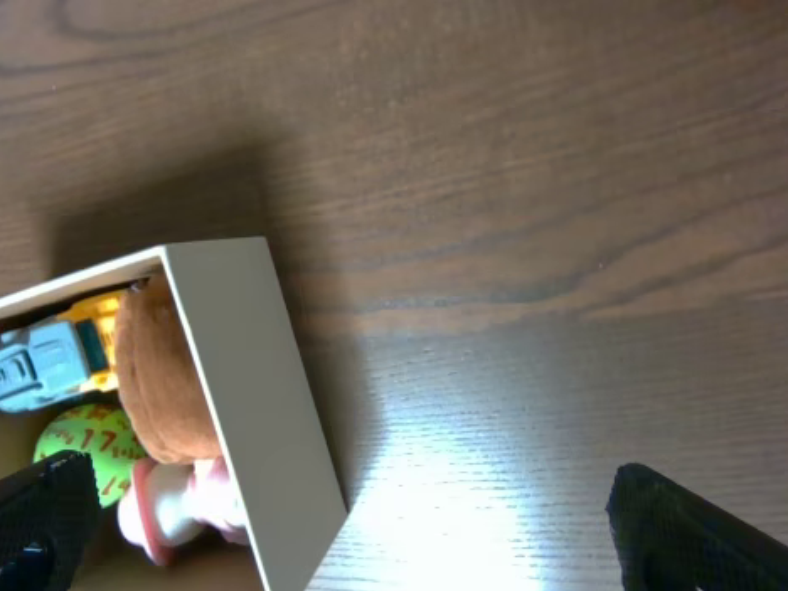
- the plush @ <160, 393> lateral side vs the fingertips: Left.
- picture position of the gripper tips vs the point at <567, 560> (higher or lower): Higher.
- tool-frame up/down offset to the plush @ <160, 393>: 8.6 centimeters down.
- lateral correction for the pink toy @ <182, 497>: 10.2 centimeters to the left.
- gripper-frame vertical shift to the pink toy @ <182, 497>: 17.4 centimeters down.
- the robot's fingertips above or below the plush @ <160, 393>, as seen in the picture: Below.
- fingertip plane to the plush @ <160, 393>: 15.9 centimeters.
